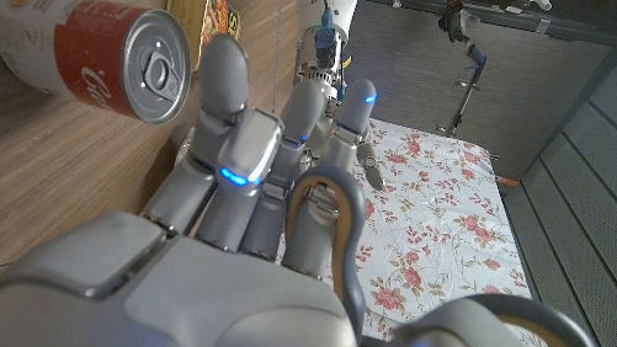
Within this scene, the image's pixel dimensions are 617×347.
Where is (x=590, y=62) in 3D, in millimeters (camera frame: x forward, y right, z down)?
(1774, 1591, -578)

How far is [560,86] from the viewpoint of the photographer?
6.069 feet

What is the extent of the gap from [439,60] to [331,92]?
180.9cm

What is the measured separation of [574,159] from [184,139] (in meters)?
2.199

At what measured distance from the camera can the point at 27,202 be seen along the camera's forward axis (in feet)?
0.650

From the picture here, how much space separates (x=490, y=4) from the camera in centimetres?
175.0

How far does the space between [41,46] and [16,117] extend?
0.065 meters

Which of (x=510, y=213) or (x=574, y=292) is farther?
(x=510, y=213)

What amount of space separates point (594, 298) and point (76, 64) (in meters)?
1.998

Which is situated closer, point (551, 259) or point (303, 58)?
point (303, 58)

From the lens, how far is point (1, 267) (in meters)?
0.188

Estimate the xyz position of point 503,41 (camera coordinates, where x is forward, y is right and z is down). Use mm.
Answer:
(1804, 1143, -720)

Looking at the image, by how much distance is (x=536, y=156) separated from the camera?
2058 millimetres

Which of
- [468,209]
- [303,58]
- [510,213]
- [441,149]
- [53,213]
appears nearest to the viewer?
[53,213]

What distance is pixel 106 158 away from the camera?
26.6cm

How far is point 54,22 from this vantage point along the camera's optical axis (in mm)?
154

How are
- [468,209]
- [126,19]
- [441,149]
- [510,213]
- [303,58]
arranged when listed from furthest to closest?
1. [510,213]
2. [441,149]
3. [468,209]
4. [303,58]
5. [126,19]

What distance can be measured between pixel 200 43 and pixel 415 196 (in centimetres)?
92.8

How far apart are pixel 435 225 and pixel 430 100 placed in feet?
4.278

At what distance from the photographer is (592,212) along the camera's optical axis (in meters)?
1.542

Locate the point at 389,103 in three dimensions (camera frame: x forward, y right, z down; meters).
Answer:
(2.093, 0.577, -0.460)

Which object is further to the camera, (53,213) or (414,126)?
(414,126)

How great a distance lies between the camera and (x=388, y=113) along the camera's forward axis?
212.4 centimetres
